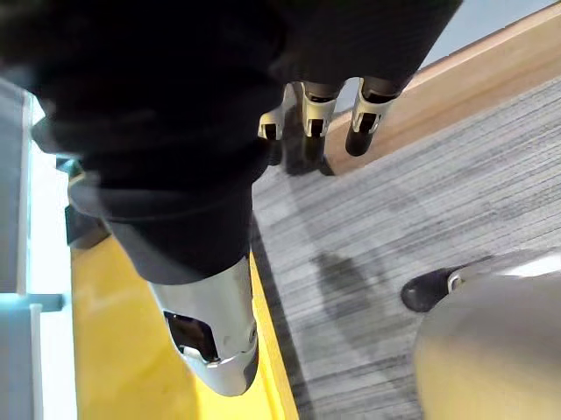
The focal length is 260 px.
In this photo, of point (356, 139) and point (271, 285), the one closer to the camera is point (356, 139).
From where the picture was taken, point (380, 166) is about 629 millimetres away.
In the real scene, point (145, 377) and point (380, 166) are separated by 671 millimetres, point to point.
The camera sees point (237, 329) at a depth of 80 millimetres.
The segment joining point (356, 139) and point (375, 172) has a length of 502 millimetres.
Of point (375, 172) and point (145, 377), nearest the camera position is point (145, 377).
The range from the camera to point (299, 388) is 588 millimetres.
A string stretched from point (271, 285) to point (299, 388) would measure 233 millimetres.
